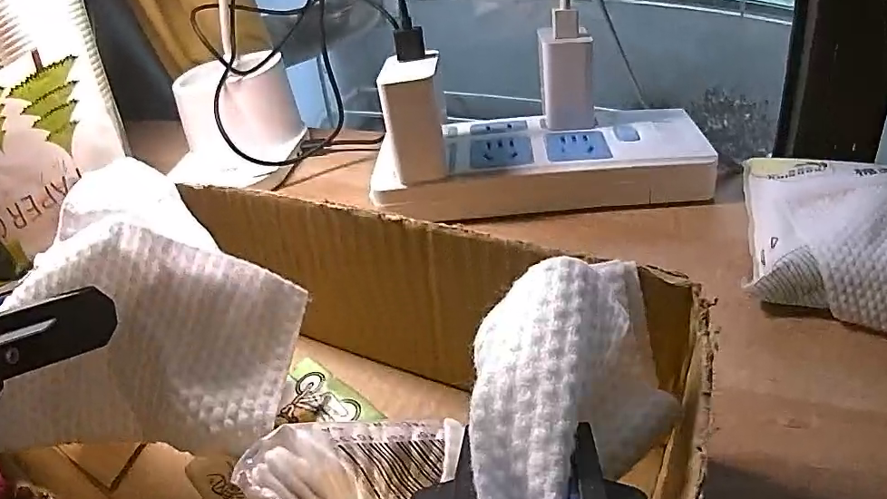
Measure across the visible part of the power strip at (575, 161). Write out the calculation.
Actual size ≈ 18.8 cm
Edge pixels: (371, 178), (713, 151)
Size in pixels = √((713 - 371)² + (178 - 151)²) = 343 px
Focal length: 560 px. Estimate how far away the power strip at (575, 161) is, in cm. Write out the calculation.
Distance = focal length · actual size / size in pixels = 560 · 18.8 / 343 = 30.7 cm
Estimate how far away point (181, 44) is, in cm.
36.7
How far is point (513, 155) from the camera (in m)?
0.293
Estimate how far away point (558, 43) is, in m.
0.283
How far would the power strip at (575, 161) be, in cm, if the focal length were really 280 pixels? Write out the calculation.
Distance = focal length · actual size / size in pixels = 280 · 18.8 / 343 = 15.3 cm
